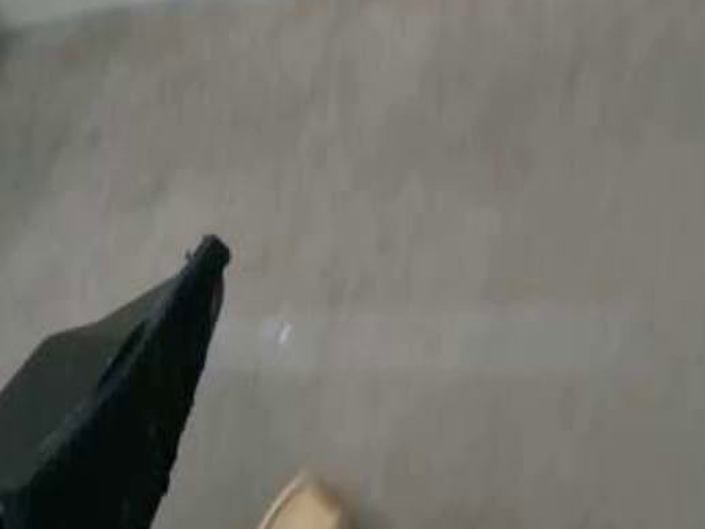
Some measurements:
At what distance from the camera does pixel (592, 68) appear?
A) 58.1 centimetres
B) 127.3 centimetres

A

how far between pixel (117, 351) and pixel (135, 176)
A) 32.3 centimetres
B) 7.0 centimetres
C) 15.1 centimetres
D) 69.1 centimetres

D

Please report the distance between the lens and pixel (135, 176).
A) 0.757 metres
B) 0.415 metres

A

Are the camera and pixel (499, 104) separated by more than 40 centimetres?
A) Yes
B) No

A

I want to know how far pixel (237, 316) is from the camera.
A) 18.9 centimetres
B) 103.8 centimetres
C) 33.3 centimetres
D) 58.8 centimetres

D

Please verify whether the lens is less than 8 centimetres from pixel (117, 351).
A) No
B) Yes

A

